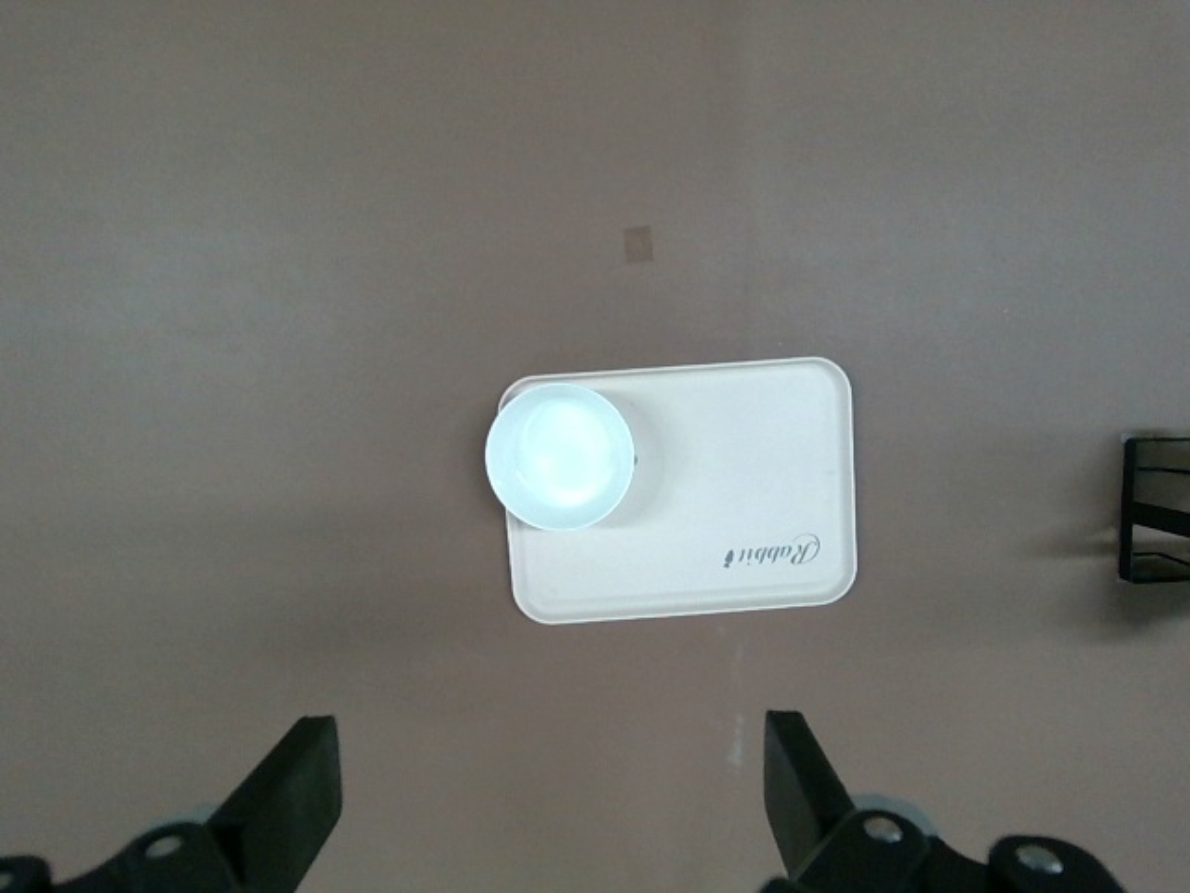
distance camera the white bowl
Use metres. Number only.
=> 0.611
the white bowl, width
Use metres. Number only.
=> 0.120
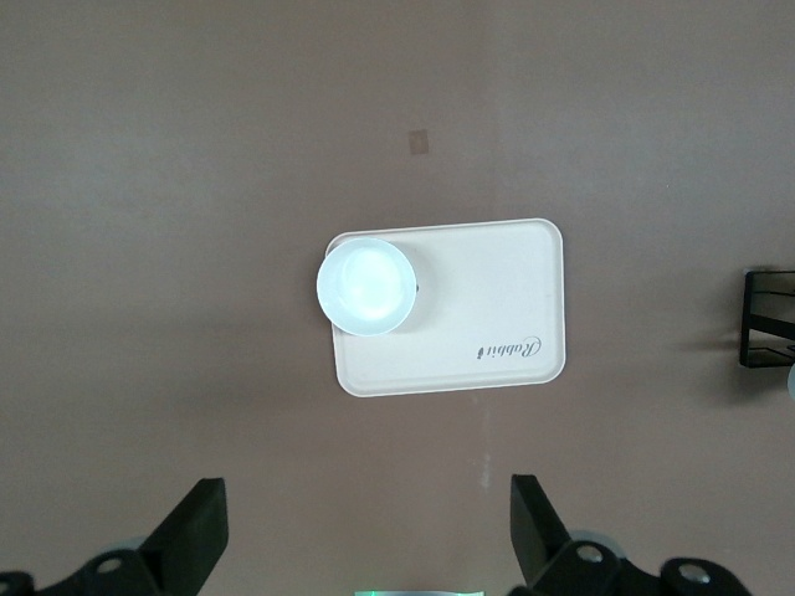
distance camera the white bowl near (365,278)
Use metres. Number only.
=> 0.608
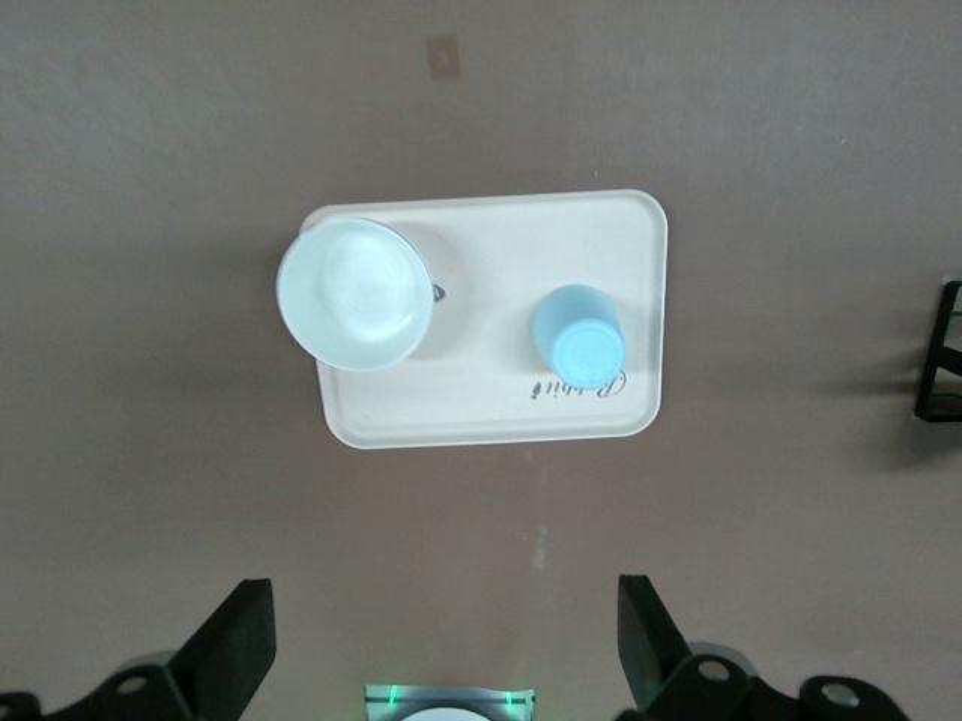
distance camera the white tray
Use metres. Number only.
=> 0.530
